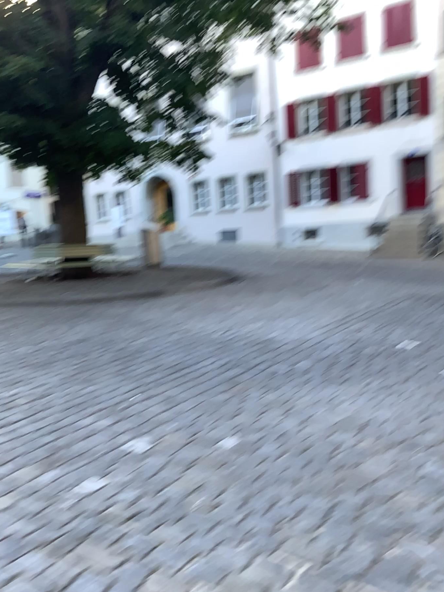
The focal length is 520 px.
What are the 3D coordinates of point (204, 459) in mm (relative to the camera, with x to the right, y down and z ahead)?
(-91, 879, 2813)

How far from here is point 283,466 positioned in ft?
8.93

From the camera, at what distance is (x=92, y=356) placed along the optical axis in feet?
16.1

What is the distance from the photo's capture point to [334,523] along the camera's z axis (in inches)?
87.5

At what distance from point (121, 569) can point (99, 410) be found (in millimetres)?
1731

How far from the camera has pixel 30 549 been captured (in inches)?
81.5

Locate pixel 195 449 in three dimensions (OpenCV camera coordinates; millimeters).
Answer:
(-150, 863, 2937)

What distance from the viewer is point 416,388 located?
3.91m

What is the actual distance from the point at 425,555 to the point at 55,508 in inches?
61.8

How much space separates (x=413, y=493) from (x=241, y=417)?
1.22 meters

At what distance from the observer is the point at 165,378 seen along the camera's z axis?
14.1 feet

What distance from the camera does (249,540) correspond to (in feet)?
6.89

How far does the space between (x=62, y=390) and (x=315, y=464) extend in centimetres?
213

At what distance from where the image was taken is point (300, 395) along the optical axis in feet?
12.5

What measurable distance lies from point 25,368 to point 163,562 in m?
3.01

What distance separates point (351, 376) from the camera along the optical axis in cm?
422

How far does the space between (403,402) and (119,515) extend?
7.16 ft

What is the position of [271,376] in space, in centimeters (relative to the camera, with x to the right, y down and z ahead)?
(40, 66, 430)
